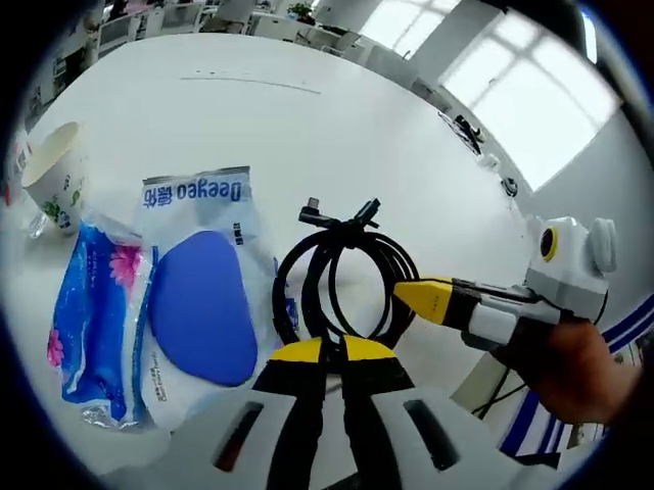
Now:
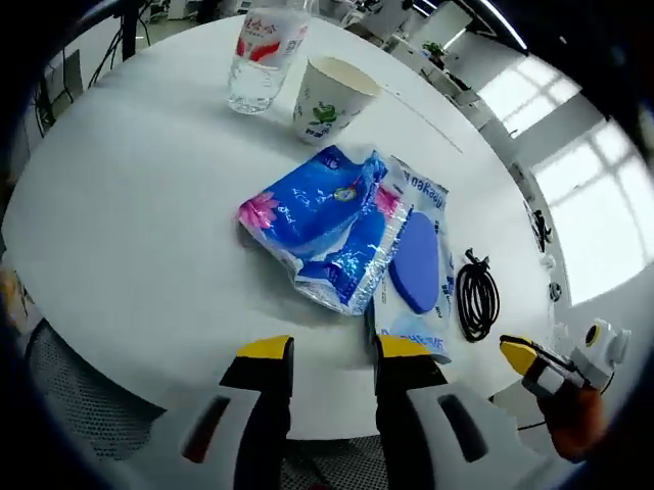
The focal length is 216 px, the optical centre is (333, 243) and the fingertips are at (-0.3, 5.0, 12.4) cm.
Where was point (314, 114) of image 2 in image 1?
[49, 215]
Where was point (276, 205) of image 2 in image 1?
[58, 334]
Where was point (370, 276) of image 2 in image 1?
[129, 375]
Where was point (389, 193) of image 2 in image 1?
[130, 247]
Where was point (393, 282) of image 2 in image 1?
[173, 362]
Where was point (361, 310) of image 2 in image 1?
[135, 420]
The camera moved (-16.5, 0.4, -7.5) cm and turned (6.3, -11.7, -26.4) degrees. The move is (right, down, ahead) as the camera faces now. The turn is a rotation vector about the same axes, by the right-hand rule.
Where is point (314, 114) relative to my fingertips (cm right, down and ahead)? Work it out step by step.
Match in image 1: (49, 215)
Lens distortion: too large to triangulate
Depth ~ 16.9 cm
Right of the camera ~ -1.8 cm
Down from the camera ~ -11.5 cm
From the fingertips = (right, down, depth) - fingertips = (-1.8, -11.5, 16.9) - (-0.3, 5.0, 12.4) = (-1.5, -16.5, 4.5) cm
Would closing now pinch that exact spot? no
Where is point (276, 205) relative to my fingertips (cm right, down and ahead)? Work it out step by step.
Match in image 1: (58, 334)
Lens distortion: too large to triangulate
Depth ~ 15.4 cm
Right of the camera ~ -4.2 cm
Down from the camera ~ -2.8 cm
From the fingertips = (right, down, depth) - fingertips = (-4.2, -2.8, 15.4) - (-0.3, 5.0, 12.4) = (-3.9, -7.8, 3.0) cm
Would closing now pinch that exact spot? no
